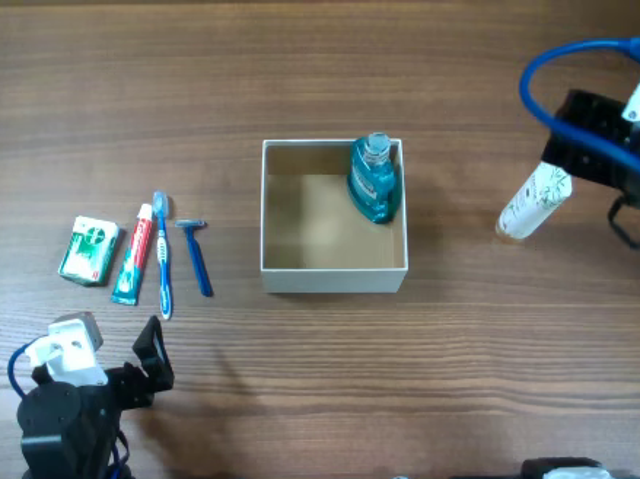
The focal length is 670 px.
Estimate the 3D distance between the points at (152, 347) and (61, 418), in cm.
14.4
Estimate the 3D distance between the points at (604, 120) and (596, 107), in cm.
1.3
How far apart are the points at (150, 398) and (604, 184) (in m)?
0.499
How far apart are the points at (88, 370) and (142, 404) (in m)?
0.070
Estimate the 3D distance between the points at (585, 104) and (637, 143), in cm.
7.1
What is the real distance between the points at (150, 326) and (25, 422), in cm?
19.7
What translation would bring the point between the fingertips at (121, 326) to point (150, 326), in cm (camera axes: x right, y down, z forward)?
4.4, -0.4, -4.2
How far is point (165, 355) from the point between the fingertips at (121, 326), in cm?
7.6
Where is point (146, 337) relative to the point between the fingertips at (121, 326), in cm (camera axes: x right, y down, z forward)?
4.5, 0.5, -6.6
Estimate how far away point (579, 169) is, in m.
0.561
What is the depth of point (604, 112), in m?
0.542
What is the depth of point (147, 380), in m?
0.739
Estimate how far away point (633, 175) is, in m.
0.488
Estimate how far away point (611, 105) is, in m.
0.539
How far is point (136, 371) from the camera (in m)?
0.704
